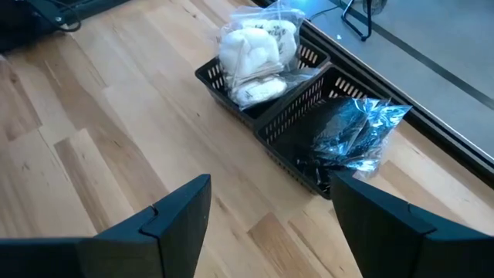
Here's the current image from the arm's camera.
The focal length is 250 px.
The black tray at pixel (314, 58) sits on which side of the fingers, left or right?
right
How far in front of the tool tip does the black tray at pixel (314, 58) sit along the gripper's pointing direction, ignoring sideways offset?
approx. 286mm
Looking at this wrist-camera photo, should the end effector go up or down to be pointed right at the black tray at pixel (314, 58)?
up
